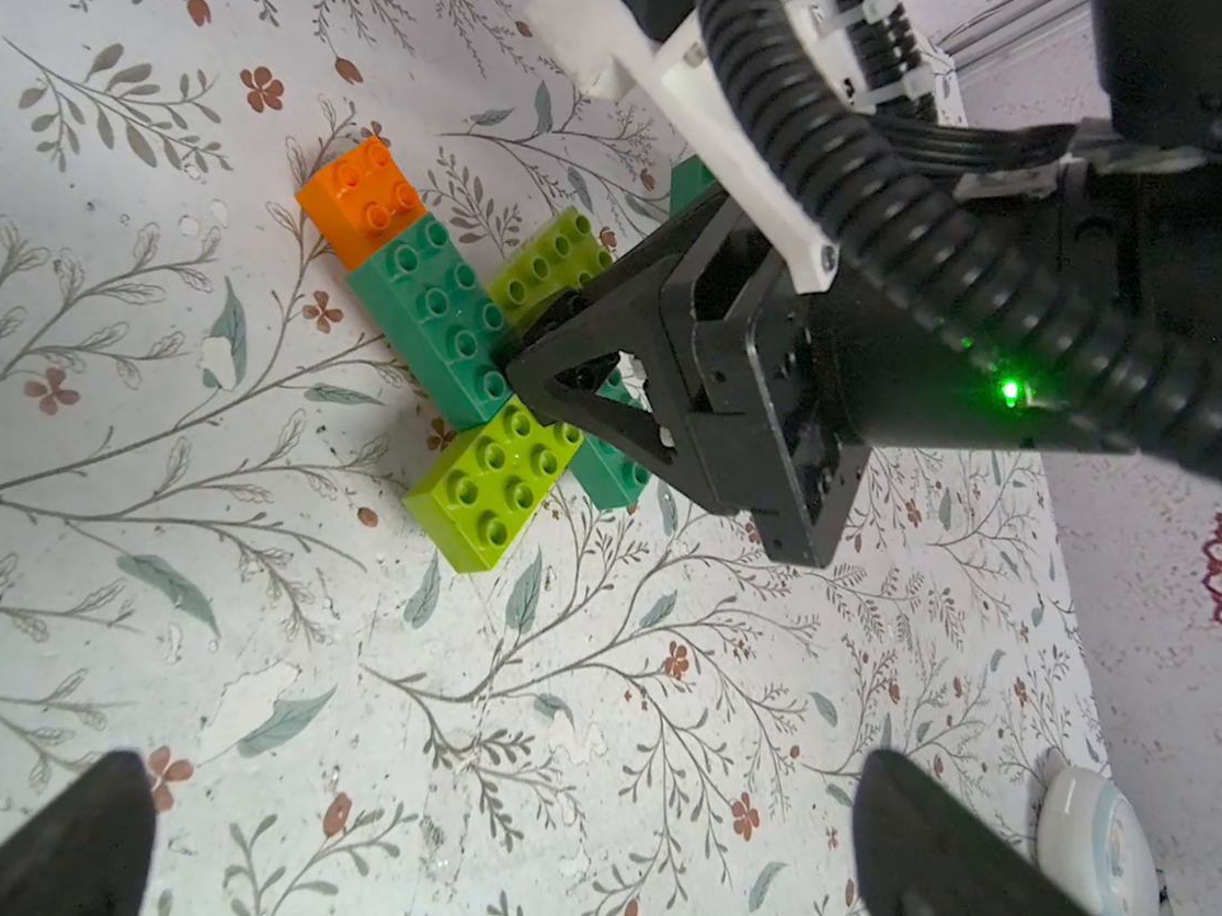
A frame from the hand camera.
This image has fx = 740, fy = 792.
straight-line distance the orange oblong studded plastic brick at (356, 197) to the lime green lego brick at (472, 503):
10.5 centimetres
real length of the lime green lego brick at (472, 503):
5.0 centimetres
true width of the lime green lego brick at (472, 503):
3.4 centimetres
